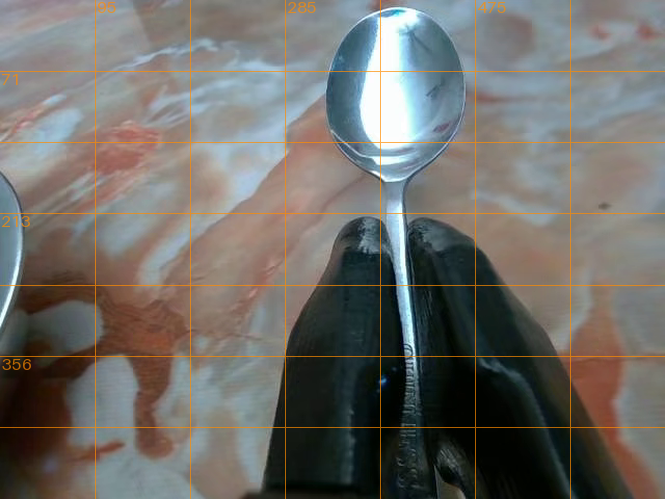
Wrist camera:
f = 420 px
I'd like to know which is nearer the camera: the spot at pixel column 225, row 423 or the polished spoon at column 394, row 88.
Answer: the spot at pixel column 225, row 423
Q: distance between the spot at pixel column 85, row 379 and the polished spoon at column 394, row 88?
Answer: approximately 12.9 cm
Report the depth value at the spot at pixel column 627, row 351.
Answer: approximately 10.6 cm
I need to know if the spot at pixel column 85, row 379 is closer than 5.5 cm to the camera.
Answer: no
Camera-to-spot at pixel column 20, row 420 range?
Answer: approximately 11.7 cm
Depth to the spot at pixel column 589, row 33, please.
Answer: approximately 21.1 cm
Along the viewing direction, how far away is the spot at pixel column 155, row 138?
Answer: approximately 19.5 cm
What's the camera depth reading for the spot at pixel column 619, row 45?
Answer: approximately 20.2 cm
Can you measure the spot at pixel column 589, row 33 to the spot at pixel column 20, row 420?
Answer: approximately 29.0 cm
